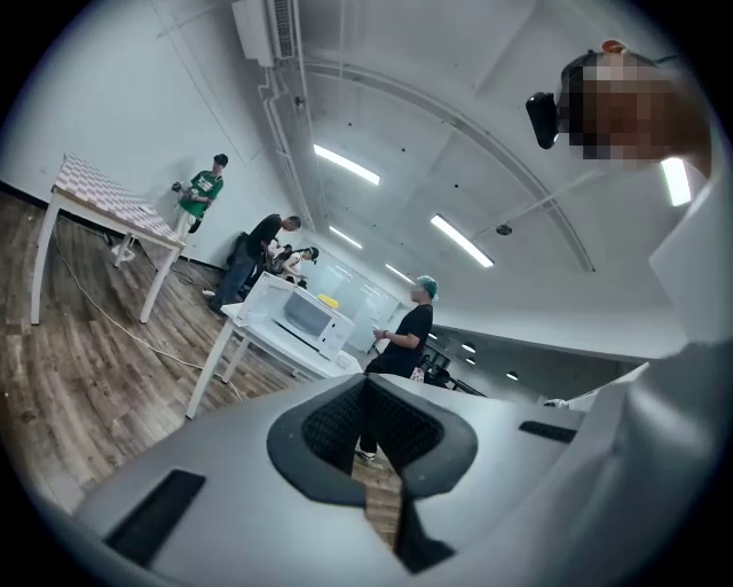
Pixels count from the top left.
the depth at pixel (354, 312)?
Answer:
Maybe 6.15 meters.
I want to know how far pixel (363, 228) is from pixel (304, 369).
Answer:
It's about 5.91 meters.
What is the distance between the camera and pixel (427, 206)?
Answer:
It's roughly 3.38 meters from the lens.
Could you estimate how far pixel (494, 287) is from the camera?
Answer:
The depth is 3.61 meters.
